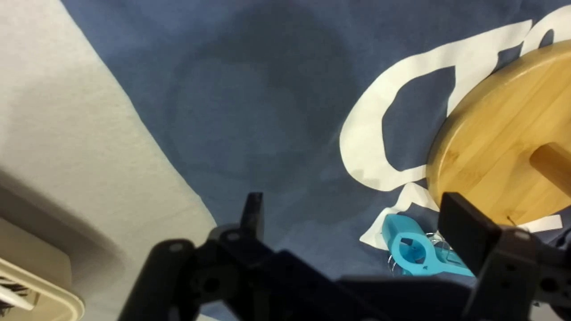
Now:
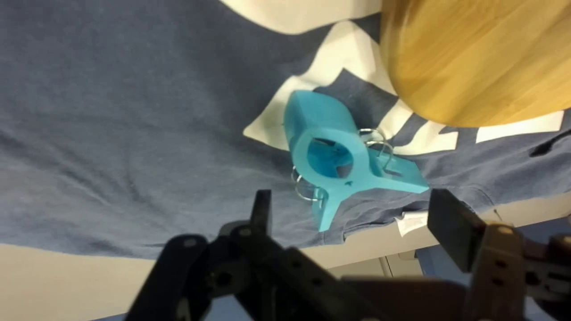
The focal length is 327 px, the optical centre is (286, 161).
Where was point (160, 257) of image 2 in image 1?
on the gripper
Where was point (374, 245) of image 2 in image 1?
out of view
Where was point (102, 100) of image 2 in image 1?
[297, 225]
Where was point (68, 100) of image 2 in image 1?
[284, 226]
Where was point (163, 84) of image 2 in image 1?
[326, 216]
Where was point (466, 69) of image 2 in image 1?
[476, 198]
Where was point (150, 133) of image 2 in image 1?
[312, 241]
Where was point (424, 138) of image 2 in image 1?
hidden
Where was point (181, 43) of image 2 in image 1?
[338, 198]
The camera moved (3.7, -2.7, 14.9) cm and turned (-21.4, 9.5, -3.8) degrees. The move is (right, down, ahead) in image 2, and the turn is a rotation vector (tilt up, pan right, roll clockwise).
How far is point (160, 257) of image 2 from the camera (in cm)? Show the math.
Match in image 1: it moves with the camera, so can't triangulate
Estimated depth ≈ 10.4 cm
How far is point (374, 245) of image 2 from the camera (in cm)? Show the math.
Match in image 1: out of view, so can't triangulate
Estimated depth ≈ 40.5 cm
